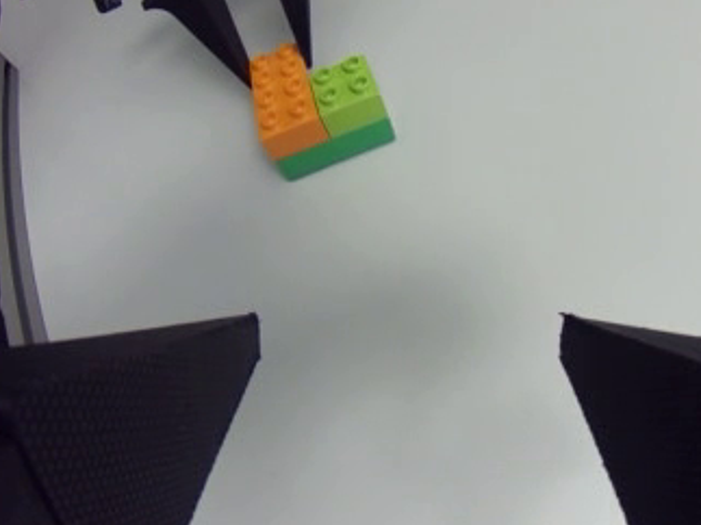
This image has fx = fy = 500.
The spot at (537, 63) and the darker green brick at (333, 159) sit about 130 mm from each other.
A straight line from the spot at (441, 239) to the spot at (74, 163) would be 281 mm long.
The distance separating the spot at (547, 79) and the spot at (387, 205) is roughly 117 mm.
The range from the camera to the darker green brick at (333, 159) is 260 mm.
